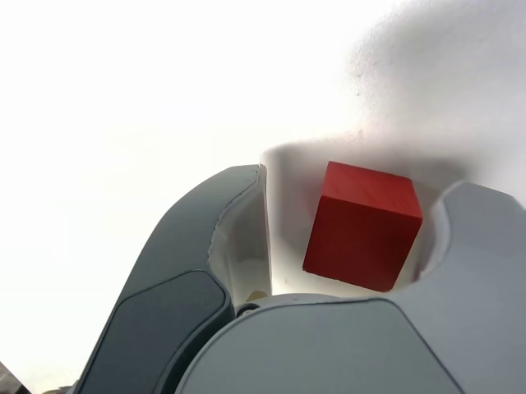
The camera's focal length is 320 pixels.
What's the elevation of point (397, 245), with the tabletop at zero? Its height is 35 mm.
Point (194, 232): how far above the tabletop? It's 83 mm up.
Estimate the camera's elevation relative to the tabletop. The camera is at 147 mm.
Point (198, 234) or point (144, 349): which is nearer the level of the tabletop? It's point (198, 234).
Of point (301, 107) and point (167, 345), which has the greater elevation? It's point (167, 345).
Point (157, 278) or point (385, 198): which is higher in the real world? Point (157, 278) is higher.
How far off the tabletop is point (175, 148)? Its height is 0 mm.
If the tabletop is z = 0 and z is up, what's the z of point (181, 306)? Its height is 105 mm.
